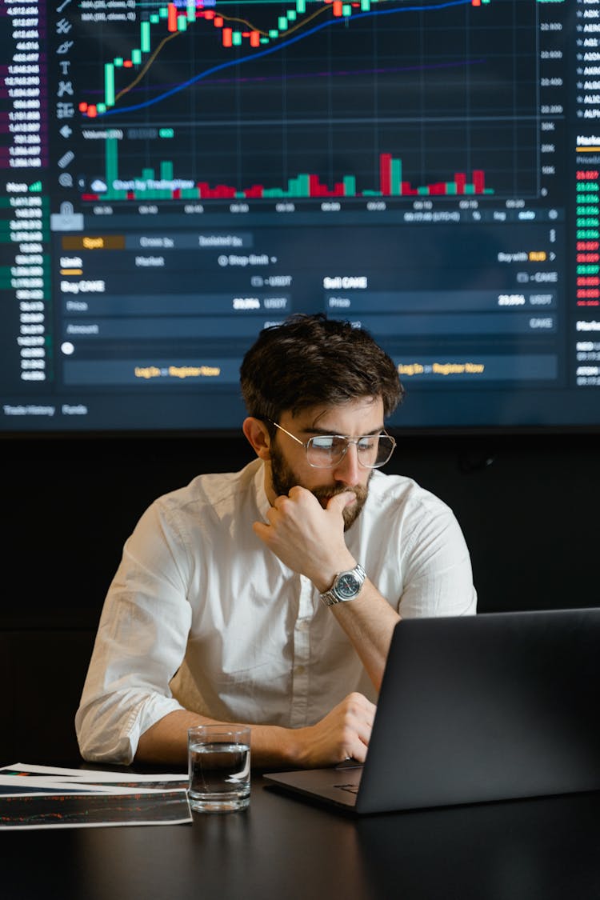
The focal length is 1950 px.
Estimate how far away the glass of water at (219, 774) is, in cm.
255.2
